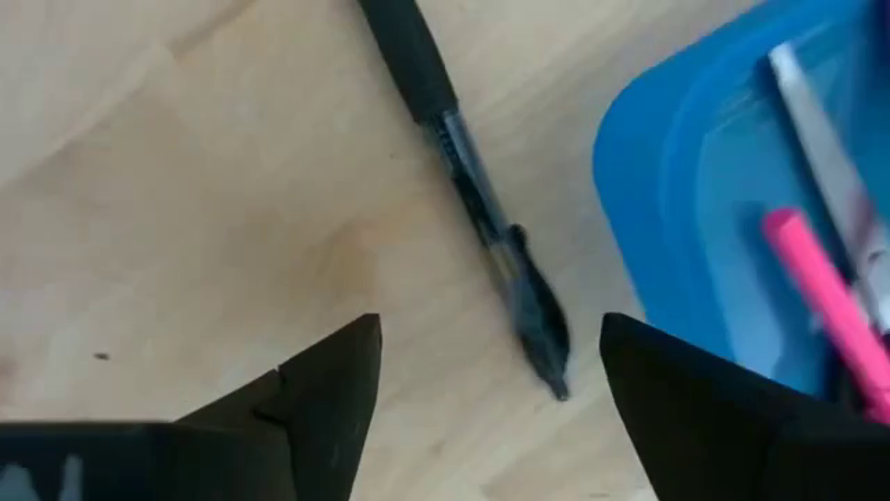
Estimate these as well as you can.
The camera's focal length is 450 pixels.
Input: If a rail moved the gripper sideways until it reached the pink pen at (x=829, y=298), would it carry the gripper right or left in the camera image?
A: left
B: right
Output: B
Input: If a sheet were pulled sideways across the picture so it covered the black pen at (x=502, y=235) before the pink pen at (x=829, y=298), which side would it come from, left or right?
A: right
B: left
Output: B
